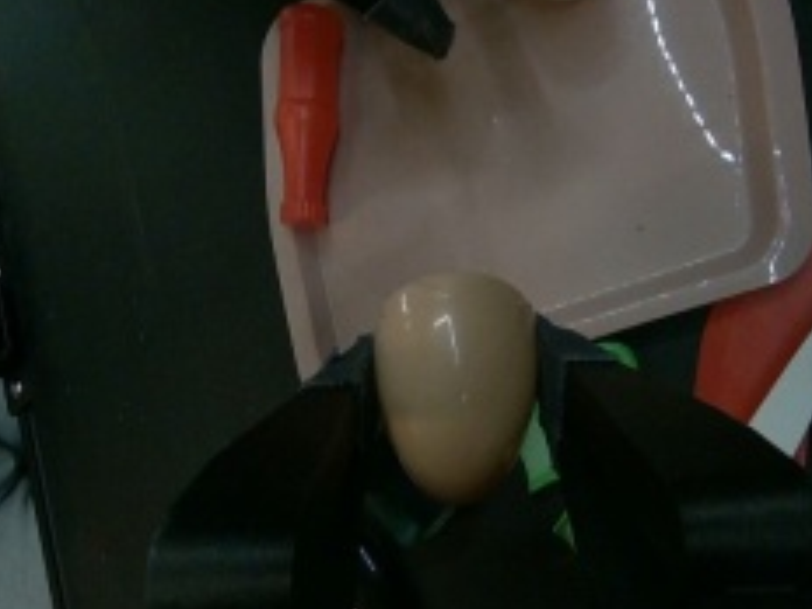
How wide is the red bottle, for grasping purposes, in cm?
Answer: about 3.3 cm
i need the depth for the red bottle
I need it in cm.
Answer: about 30.8 cm
